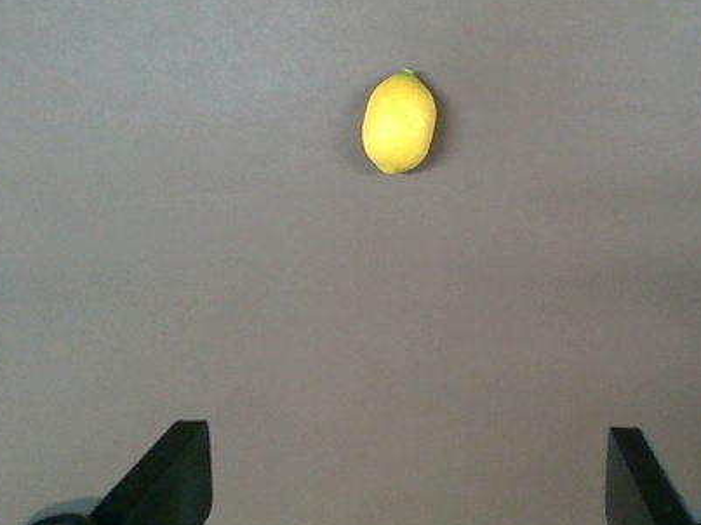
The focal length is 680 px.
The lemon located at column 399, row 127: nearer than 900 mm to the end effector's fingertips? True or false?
true
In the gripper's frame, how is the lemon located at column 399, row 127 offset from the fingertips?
left 36 mm, then up 92 mm, then forward 419 mm
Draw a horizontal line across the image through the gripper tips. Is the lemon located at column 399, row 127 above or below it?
above
